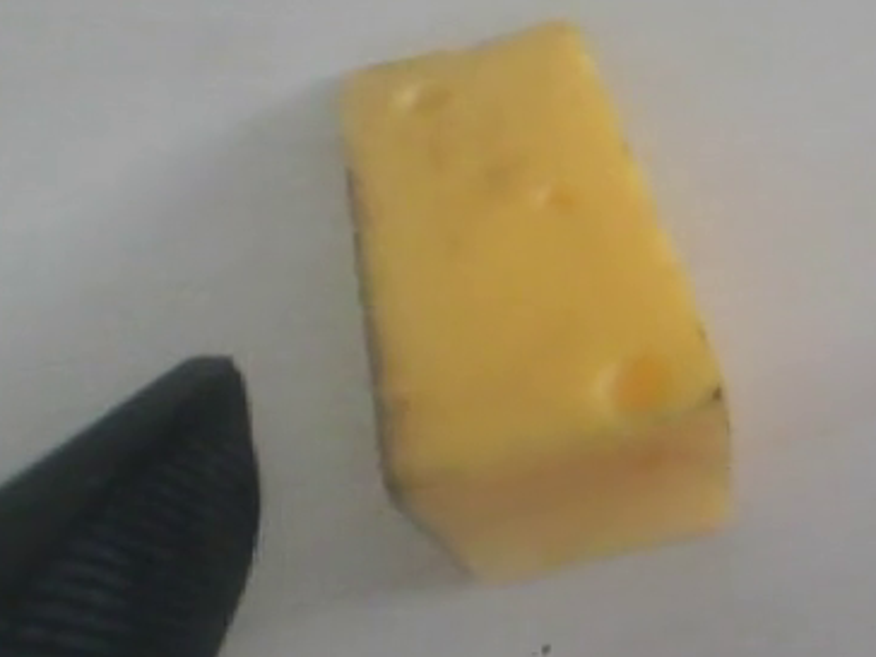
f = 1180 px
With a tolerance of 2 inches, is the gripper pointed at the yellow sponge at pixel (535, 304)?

yes

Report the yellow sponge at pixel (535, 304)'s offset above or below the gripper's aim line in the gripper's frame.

up by 0.8 inches

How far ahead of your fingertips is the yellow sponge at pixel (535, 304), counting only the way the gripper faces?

around 0.3 inches

